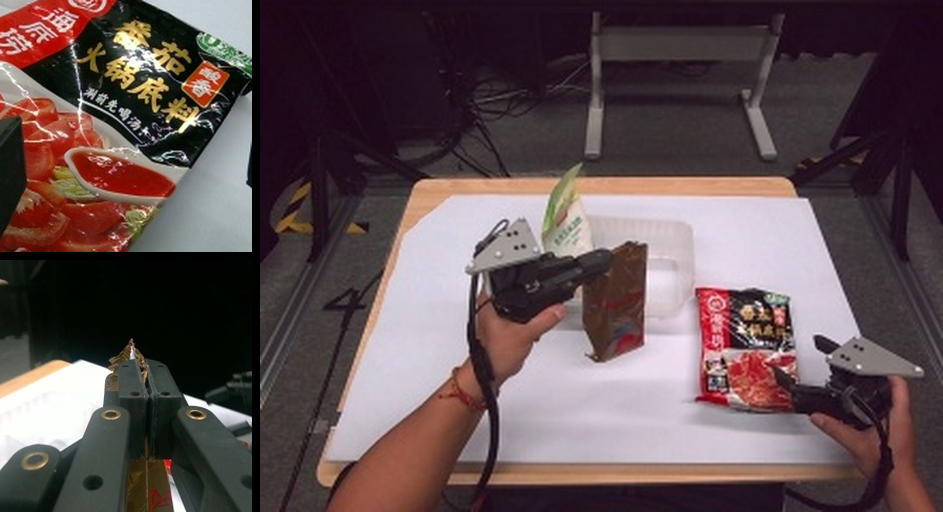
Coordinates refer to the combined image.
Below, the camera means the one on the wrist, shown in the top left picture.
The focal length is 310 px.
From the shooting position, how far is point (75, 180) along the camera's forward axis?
0.422 feet

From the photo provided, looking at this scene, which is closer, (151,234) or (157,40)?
(151,234)

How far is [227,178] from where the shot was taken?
0.176 metres

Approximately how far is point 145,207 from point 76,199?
2.8 centimetres

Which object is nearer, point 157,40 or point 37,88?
point 37,88

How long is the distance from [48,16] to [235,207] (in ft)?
0.507

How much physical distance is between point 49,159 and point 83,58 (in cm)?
6.6

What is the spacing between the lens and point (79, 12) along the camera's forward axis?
190mm

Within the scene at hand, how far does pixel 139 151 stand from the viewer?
144mm

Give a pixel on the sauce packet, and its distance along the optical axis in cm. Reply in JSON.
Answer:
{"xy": [45, 126], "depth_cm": 14.2}

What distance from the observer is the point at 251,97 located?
0.719ft

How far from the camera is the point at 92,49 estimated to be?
0.173 meters

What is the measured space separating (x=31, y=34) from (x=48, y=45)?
12 millimetres

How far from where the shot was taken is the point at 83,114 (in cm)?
15.3

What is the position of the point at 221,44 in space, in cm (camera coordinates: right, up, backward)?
(5.8, 5.0, -18.7)

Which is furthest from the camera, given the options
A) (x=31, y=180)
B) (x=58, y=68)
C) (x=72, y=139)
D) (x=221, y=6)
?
(x=221, y=6)

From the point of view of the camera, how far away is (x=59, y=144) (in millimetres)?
139

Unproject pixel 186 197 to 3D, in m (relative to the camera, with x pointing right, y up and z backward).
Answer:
(0.031, -0.037, -0.164)
